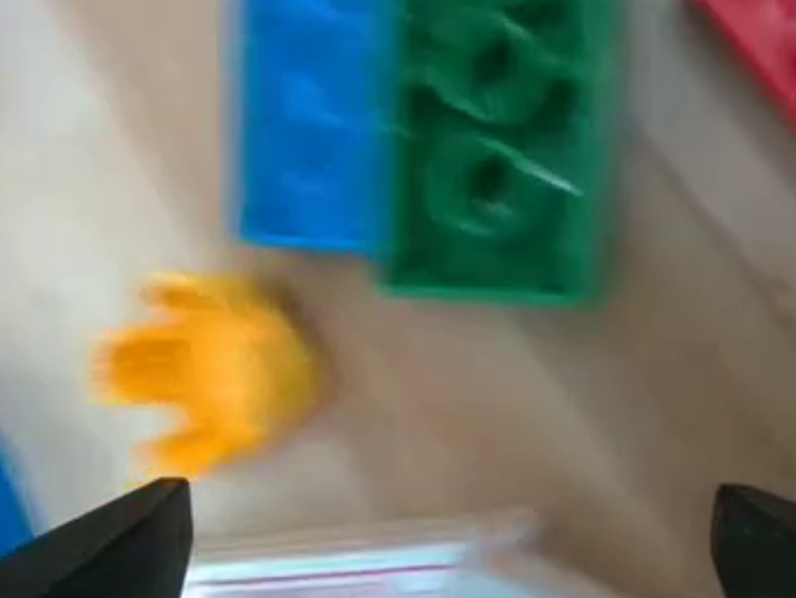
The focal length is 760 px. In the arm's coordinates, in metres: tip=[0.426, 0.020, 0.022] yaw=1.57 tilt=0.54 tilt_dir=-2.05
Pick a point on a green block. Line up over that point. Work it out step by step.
Green block: pixel (494, 122)
Spot straight below the gripper: (513, 473)
Offset right in the image ≈ 0.004 m
Offset up in the image ≈ 0.054 m
Image right, in the arm's axes = (cos(yaw), sin(yaw)) = (cos(1.57), sin(1.57)) = (0.001, 1.000)
Image up, in the arm's axes = (-sin(yaw), cos(yaw)) = (-1.000, 0.001)
Move = offset right · image right + offset up · image up = 0.004 · (0.001, 1.000) + 0.054 · (-1.000, 0.001) = (-0.054, 0.004) m
Goal = tip + move = (0.426, 0.020) + (-0.054, 0.004) = (0.372, 0.024) m
Length of the move = √((-0.054)² + 0.004²) = 0.054 m
Lined up before moving (within 0.02 m)? 0.054 ≥ 0.02, so no
